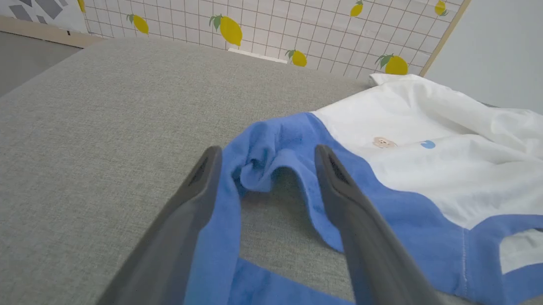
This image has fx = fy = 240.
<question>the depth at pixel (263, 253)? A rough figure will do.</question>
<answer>0.16 m</answer>
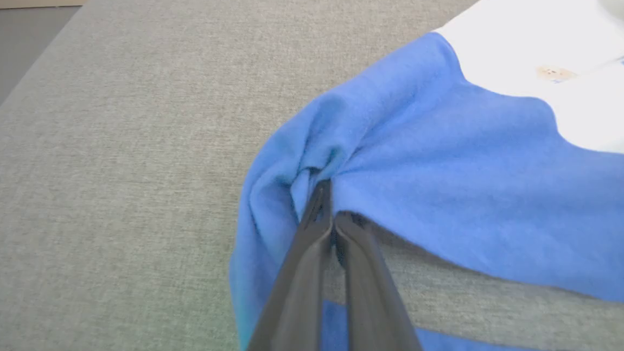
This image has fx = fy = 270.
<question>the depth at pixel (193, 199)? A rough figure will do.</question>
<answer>0.14 m</answer>
